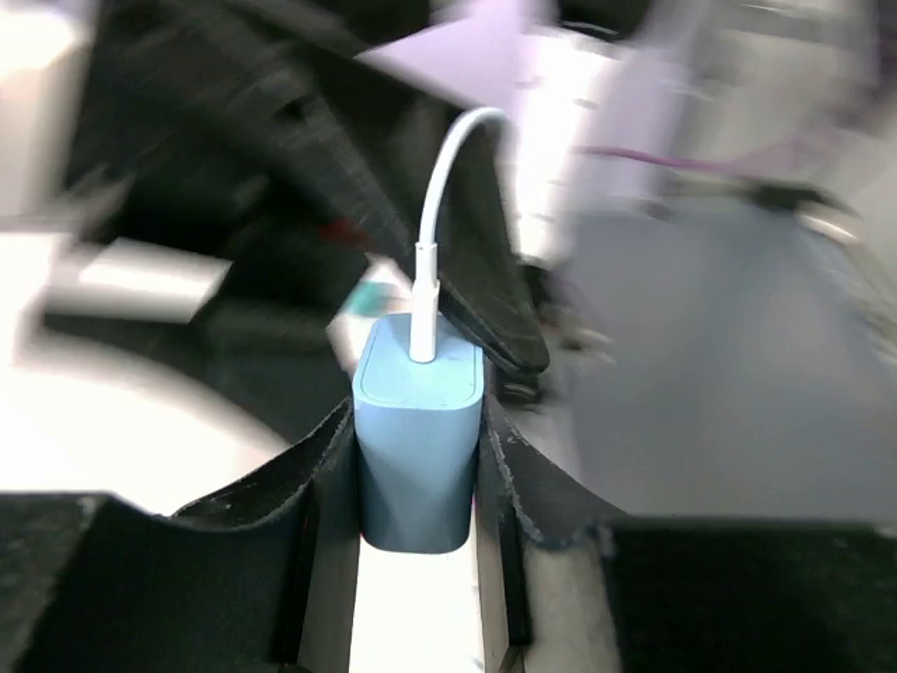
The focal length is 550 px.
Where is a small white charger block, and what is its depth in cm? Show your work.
Location: (418, 410)
Edge pixels: (356, 433), (478, 433)
Size in the image = 478 - 356 = 122 px
Actual size ≈ 2.5 cm
Distance = focal length × actual size / size in the image = 550 × 2.5 / 122 = 11.3 cm
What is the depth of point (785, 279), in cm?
74.9
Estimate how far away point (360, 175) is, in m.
0.125
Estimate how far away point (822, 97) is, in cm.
79.6
